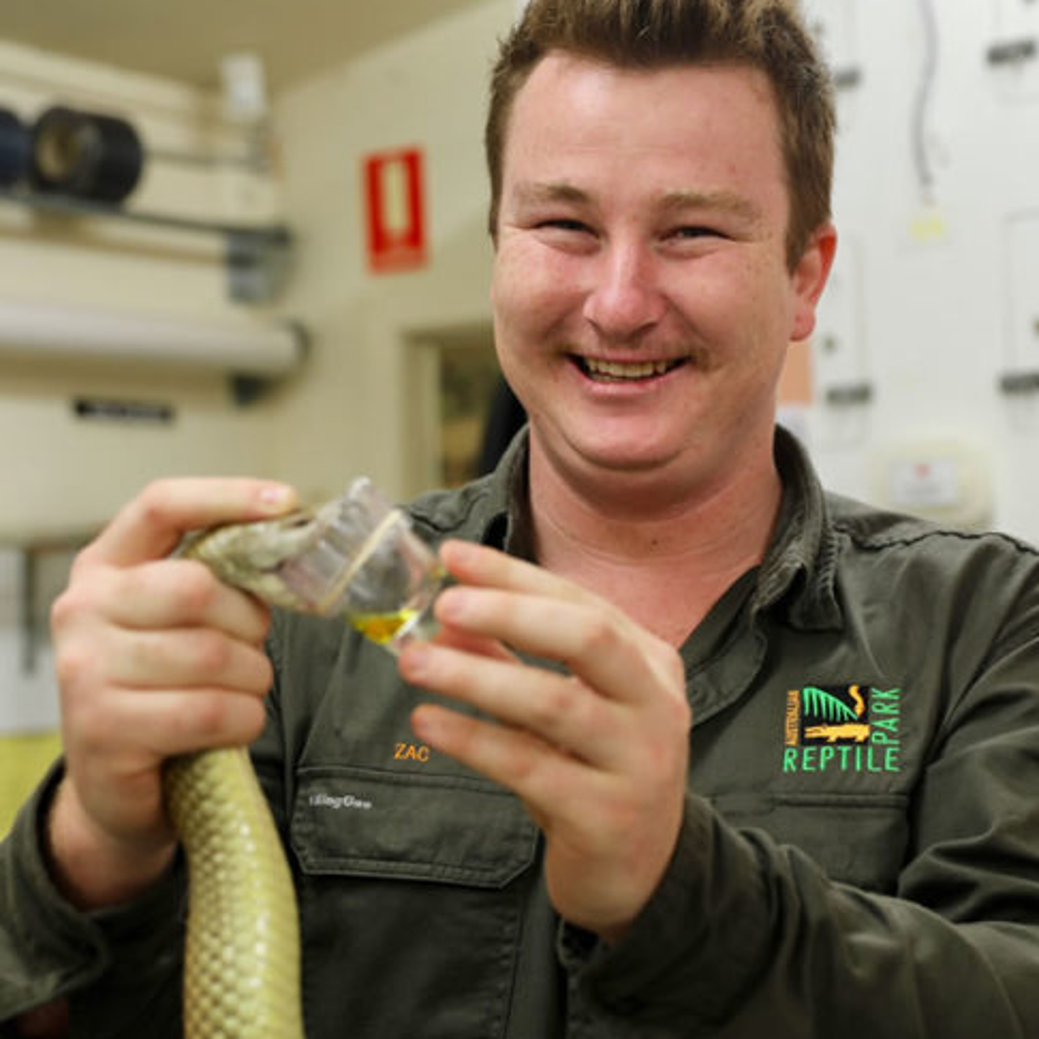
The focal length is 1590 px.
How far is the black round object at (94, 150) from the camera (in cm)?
434.8
